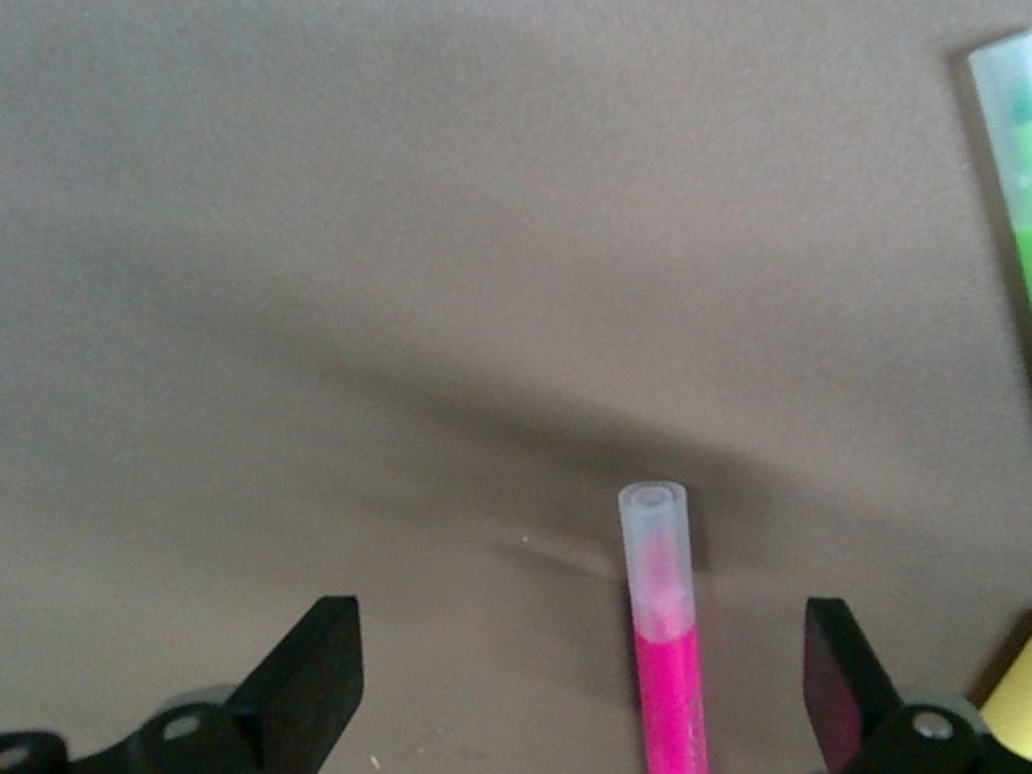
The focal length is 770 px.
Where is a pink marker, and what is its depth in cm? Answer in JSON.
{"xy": [655, 506], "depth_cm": 17.5}
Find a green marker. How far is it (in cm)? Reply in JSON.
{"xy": [1021, 80], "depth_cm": 14.1}
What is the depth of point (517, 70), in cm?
15.5
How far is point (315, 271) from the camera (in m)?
0.172
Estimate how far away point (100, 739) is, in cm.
22.3
